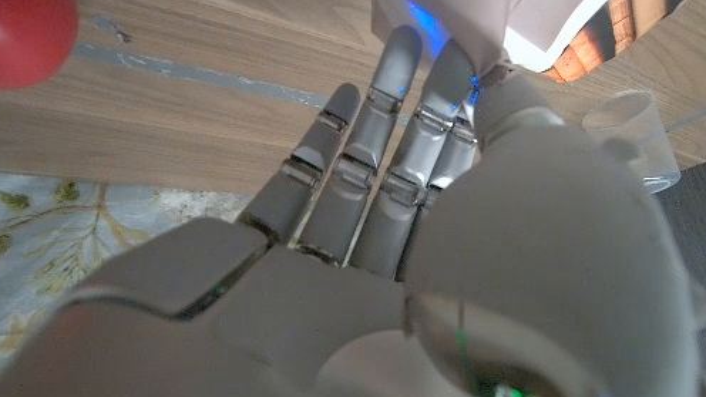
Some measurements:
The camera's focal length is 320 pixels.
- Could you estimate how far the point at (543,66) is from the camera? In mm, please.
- Approximately 230 millimetres.
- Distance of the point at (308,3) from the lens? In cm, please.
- Looks like 22.2 centimetres.
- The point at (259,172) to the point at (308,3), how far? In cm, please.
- That's roughly 27.3 centimetres.
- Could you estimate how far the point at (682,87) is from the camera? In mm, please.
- 302 millimetres from the camera.
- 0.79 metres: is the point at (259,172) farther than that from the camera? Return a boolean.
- false
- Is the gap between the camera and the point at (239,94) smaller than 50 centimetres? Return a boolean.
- true
